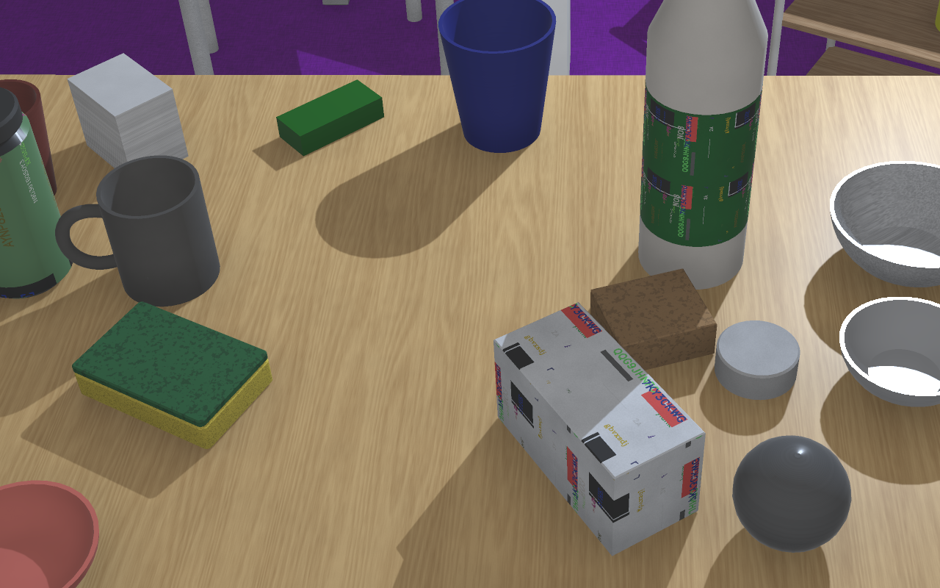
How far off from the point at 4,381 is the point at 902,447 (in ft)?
1.957

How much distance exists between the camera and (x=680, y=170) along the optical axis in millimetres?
893

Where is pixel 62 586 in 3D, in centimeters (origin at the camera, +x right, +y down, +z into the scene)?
(-23.8, 17.1, 79.1)

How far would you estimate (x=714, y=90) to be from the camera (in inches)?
33.30

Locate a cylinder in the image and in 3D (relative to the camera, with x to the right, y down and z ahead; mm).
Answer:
(756, 359), at (185, 42, 874)

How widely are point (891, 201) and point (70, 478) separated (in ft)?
1.996

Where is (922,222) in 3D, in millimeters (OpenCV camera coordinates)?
(331, -52, 988)

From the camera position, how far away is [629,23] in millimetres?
2470

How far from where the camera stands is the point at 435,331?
3.090ft

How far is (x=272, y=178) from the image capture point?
42.61 inches

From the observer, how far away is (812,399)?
2.877ft

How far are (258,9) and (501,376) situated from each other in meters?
1.876

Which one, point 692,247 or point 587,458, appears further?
point 692,247

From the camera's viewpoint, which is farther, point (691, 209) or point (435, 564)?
point (691, 209)

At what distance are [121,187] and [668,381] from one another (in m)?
0.413

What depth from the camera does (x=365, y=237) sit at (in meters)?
1.021

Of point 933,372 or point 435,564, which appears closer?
point 435,564

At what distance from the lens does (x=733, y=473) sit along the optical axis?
0.835m

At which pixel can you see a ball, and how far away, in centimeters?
(792, 494), 74.7 centimeters
